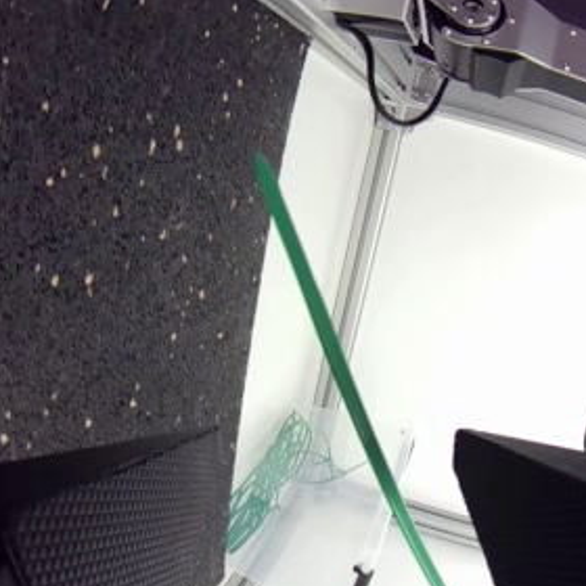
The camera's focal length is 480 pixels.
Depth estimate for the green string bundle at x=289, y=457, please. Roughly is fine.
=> about 56 centimetres
